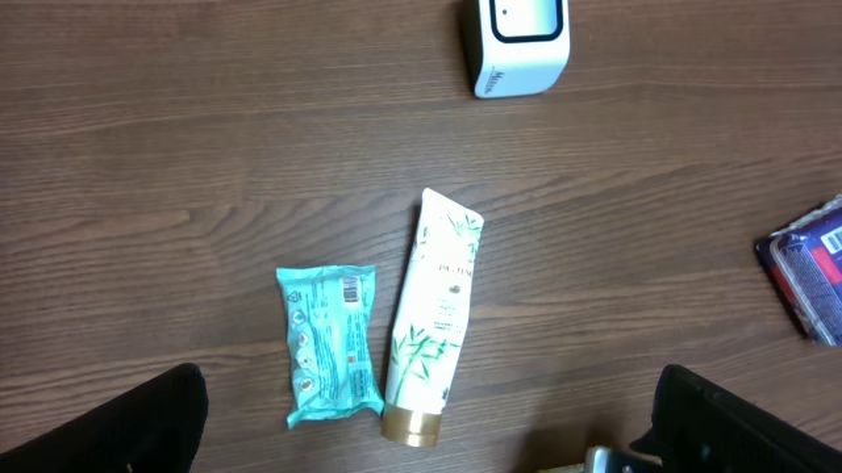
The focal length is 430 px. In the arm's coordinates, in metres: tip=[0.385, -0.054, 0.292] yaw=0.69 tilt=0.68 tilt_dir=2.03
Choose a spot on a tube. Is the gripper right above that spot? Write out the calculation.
Tube: at (430, 321)
Where the gripper would land: (362, 343)
Gap right in the image ~ 0.056 m
Gap up in the image ~ 0.020 m
Image right, in the arm's axes = (cos(yaw), sin(yaw)) = (cos(0.69), sin(0.69)) = (0.771, 0.637)
Image up, in the arm's axes = (-sin(yaw), cos(yaw)) = (-0.637, 0.771)
Move = gap right * image right + gap up * image up = 0.056 * (0.771, 0.637) + 0.020 * (-0.637, 0.771) = (0.030, 0.051) m
New position = tip + move = (0.385, -0.054) + (0.030, 0.051) = (0.415, -0.003) m
Distance to move = sqrt(0.030**2 + 0.051**2) = 0.059 m
Lined up (within 0.02 m)? 0.059 >= 0.02, so no
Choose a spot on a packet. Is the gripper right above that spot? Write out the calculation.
Packet: at (329, 293)
Where the gripper would land: (362, 343)
Gap right in the image ~ -0.029 m
Gap up in the image ~ 0.042 m
Image right, in the arm's axes = (cos(yaw), sin(yaw)) = (cos(0.69), sin(0.69)) = (0.771, 0.637)
Image up, in the arm's axes = (-sin(yaw), cos(yaw)) = (-0.637, 0.771)
Move = gap right * image right + gap up * image up = -0.029 * (0.771, 0.637) + 0.042 * (-0.637, 0.771) = (-0.049, 0.014) m
New position = tip + move = (0.385, -0.054) + (-0.049, 0.014) = (0.336, -0.040) m
Distance to move = sqrt((-0.049)**2 + 0.014**2) = 0.051 m
Lined up (within 0.02 m)? 0.051 >= 0.02, so no
